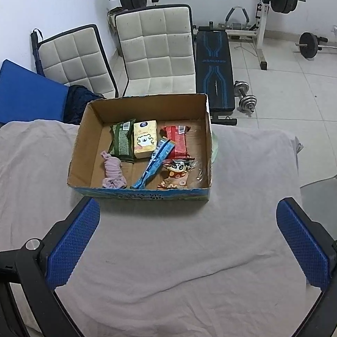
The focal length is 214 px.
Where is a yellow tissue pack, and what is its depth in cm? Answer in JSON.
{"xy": [146, 143], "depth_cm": 60.3}
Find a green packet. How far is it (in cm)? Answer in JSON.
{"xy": [123, 139], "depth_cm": 61.8}
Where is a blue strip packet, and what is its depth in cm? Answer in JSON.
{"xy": [156, 163], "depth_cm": 57.6}
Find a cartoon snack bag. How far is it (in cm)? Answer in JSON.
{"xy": [176, 174], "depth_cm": 54.6}
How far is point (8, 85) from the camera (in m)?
0.727
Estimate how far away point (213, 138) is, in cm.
65.1
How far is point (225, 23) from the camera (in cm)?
200.3
